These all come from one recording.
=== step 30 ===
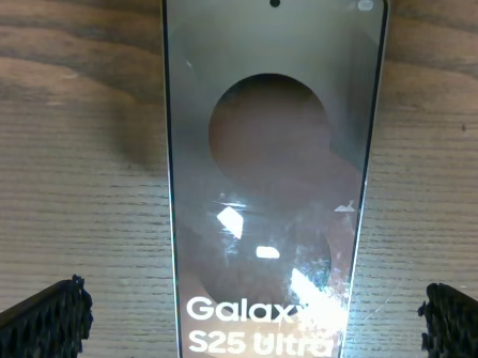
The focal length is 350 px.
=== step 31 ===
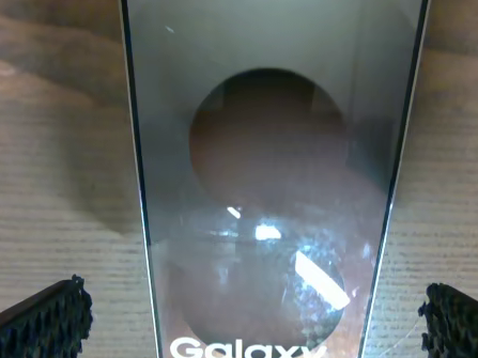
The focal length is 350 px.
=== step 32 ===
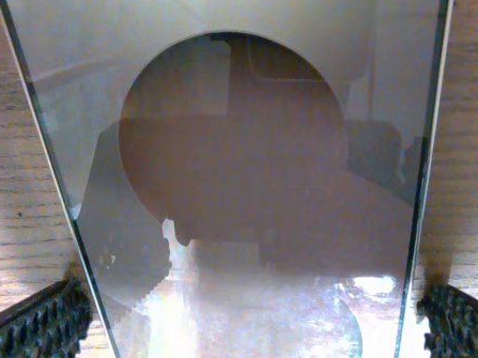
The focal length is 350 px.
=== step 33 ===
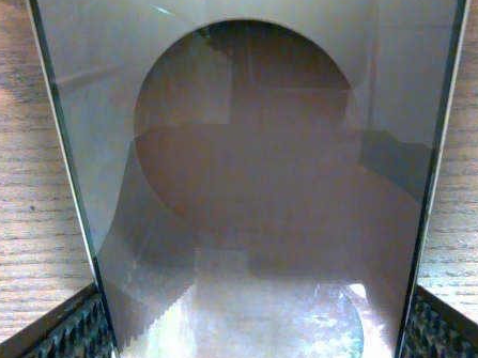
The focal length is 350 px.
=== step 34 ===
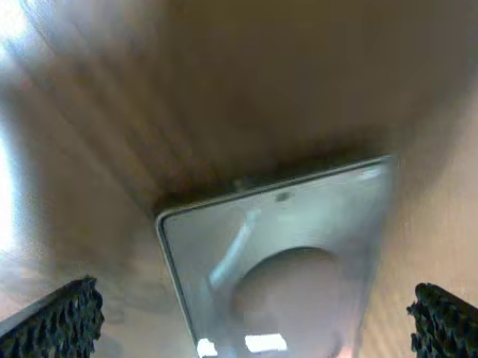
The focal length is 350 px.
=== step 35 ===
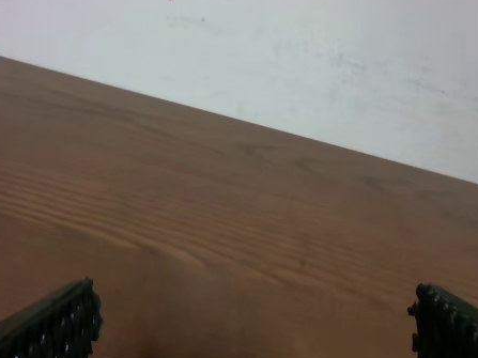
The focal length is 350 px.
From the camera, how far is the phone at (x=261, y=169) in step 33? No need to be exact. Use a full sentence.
The phone at (x=261, y=169) in step 33 sits 7 cm from the camera.
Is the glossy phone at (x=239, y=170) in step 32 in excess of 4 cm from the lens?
yep
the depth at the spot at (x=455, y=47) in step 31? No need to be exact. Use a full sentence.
The spot at (x=455, y=47) in step 31 is at a depth of 10 cm.
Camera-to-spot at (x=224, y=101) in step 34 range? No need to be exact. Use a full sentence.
The spot at (x=224, y=101) in step 34 has a depth from the camera of 9 cm.
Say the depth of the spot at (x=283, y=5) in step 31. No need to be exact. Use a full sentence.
The depth of the spot at (x=283, y=5) in step 31 is 9 cm.
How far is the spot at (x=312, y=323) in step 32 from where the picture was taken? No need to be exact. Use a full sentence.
The distance between the camera and the spot at (x=312, y=323) in step 32 comes out to 9 cm.
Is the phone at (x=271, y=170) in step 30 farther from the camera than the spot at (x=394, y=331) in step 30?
nope
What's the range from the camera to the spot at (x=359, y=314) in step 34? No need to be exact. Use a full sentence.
The estimated depth of the spot at (x=359, y=314) in step 34 from the camera is 18 cm.
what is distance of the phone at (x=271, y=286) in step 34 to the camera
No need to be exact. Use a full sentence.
The z-distance from the camera to the phone at (x=271, y=286) in step 34 is 14 cm.
